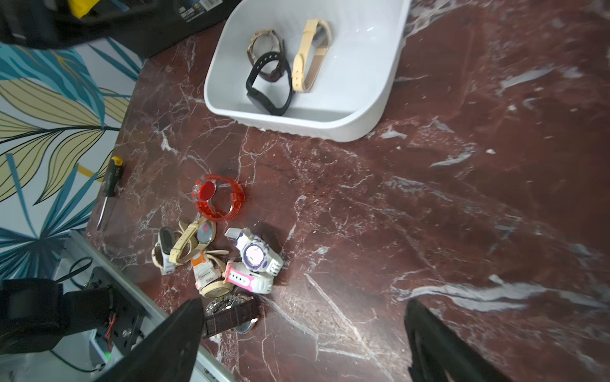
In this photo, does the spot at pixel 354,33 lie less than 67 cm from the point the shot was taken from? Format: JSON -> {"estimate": true}
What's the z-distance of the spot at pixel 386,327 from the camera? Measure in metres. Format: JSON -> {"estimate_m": 0.200}
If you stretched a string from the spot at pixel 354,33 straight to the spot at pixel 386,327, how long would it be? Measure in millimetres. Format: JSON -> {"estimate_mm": 311}
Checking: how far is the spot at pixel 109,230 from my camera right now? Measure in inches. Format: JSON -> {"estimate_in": 18.7}
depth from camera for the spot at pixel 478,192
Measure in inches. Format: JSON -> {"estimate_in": 7.4}
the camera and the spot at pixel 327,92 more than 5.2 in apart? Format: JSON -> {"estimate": true}
